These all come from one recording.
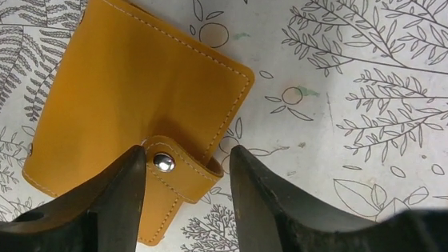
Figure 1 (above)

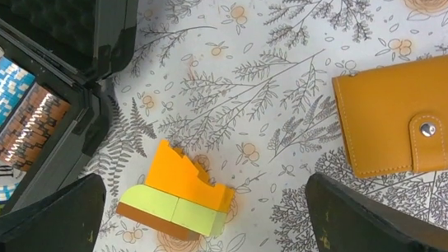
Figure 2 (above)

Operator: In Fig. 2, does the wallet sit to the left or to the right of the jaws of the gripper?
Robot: right
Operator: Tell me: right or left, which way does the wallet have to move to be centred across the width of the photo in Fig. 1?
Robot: right
